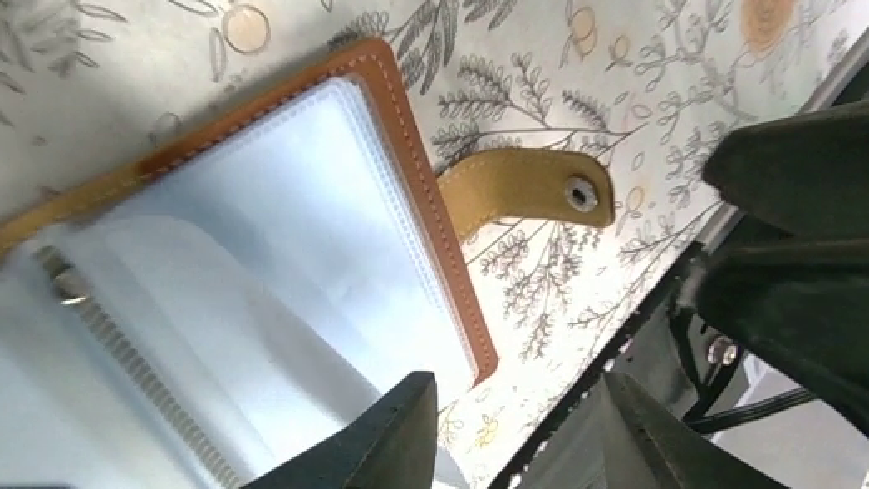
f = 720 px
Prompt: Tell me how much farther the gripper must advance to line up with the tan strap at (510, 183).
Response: about 66 mm

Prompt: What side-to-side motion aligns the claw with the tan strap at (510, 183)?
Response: left 4 mm

